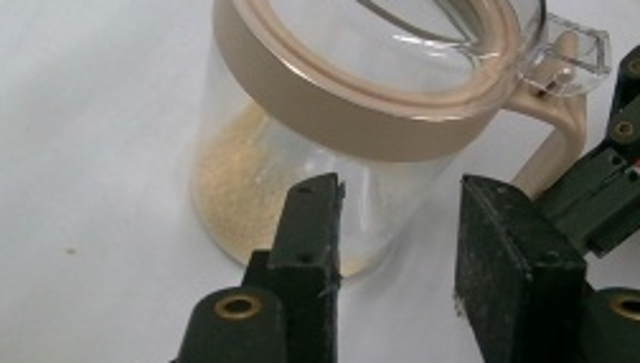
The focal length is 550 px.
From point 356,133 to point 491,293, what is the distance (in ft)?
0.18

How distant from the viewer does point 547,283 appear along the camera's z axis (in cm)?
7.3

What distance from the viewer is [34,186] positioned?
186 millimetres

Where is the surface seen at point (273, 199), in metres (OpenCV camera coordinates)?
(-0.013, 0.005, 0.158)

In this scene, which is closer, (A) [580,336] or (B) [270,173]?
(A) [580,336]

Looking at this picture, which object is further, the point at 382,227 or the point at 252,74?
the point at 382,227

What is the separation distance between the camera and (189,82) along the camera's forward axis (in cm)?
22.9

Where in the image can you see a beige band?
(354, 120)

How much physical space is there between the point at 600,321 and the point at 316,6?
8.8 cm

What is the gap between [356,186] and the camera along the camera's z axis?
146 mm

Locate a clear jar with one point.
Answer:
[316,138]

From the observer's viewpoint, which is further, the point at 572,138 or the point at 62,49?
the point at 62,49

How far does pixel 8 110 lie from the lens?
19.9 centimetres

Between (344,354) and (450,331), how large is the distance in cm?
4.3

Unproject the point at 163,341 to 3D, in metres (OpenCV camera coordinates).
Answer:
(-0.048, 0.049, 0.169)

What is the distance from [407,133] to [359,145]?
12mm

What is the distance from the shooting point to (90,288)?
17.2 centimetres

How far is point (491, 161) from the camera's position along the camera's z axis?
252 mm

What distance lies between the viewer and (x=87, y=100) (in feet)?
0.69
